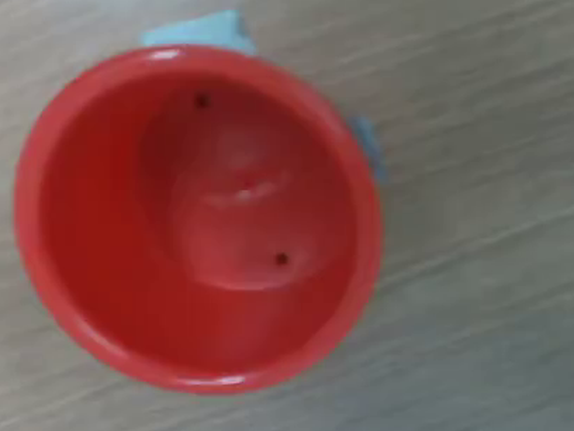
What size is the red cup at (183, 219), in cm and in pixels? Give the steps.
True size: about 9.4 cm
Edges: (16, 219), (379, 219)
Size in the image = 379 - 16 = 363 px
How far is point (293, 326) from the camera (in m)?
0.259
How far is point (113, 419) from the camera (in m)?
0.322
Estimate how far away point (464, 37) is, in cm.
28.4
